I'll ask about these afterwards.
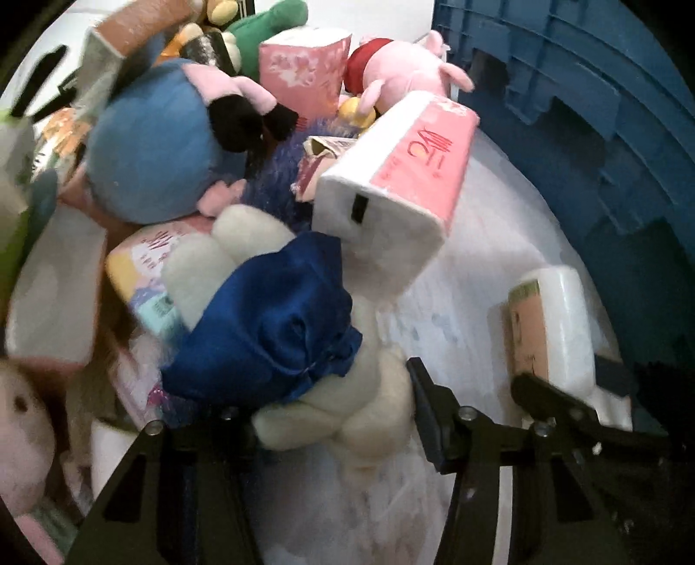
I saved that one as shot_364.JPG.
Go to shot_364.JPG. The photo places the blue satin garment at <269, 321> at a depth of 2.3 inches.
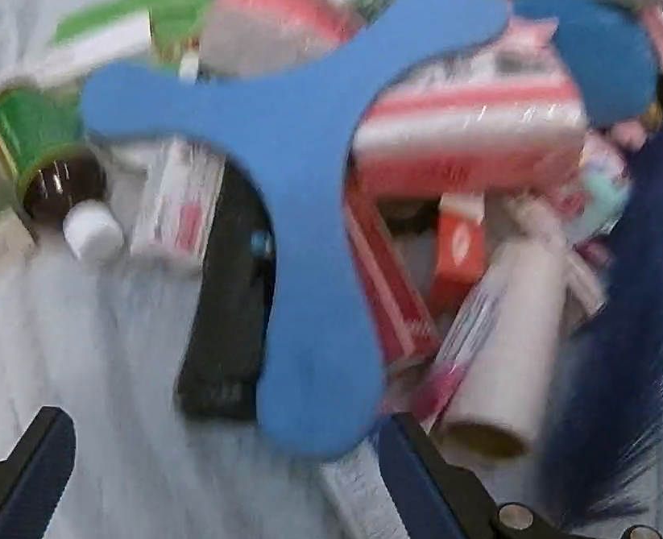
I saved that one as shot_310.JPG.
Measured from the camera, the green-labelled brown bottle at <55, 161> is 9.1 inches away.
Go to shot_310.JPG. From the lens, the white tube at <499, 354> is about 8.1 inches away.
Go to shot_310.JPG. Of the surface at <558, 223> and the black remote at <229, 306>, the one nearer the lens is the black remote at <229, 306>.
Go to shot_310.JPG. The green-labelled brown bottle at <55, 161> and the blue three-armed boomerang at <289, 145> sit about 5.0 inches from each other.
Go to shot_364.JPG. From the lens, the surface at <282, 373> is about 2.4 inches away.
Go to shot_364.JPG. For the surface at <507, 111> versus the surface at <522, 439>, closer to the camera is the surface at <522, 439>.
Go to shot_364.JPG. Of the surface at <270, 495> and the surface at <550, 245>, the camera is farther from the surface at <550, 245>.
